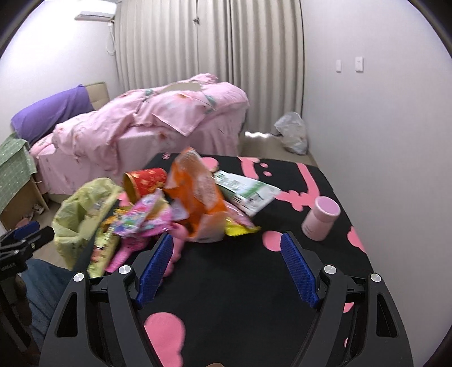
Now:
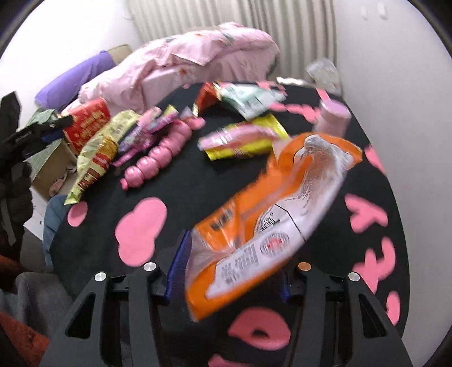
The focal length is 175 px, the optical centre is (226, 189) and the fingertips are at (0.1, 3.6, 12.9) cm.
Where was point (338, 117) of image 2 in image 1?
[330, 216]
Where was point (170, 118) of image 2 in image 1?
[165, 221]
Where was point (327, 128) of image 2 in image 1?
[317, 224]
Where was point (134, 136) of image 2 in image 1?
[123, 231]
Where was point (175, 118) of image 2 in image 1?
[172, 222]
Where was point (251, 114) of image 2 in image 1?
[254, 210]
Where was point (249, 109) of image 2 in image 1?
[251, 205]
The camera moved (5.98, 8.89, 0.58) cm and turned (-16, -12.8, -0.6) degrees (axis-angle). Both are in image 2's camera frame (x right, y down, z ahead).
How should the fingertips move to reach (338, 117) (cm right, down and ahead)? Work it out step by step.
Match in image 1: (330, 216)
Lens distortion: too large to triangulate
Depth by eye ≈ 20.0 cm
Right of the camera ≈ 16.4 cm
Down from the camera ≈ -10.5 cm
From the fingertips = (right, down, depth) - fingertips = (16.4, -10.5, 20.0) - (0.1, 3.6, 12.9) = (16.3, -14.1, 7.1) cm
Is that point where the fingertips would close? no
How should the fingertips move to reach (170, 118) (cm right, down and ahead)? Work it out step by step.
Match in image 1: (165, 221)
Lens distortion: too large to triangulate
Depth by eye ≈ 24.8 cm
Right of the camera ≈ -8.8 cm
Down from the camera ≈ -11.2 cm
From the fingertips = (right, down, depth) - fingertips = (-8.8, -11.2, 24.8) - (0.1, 3.6, 12.9) = (-8.9, -14.8, 11.9) cm
Is that point where the fingertips would close? no
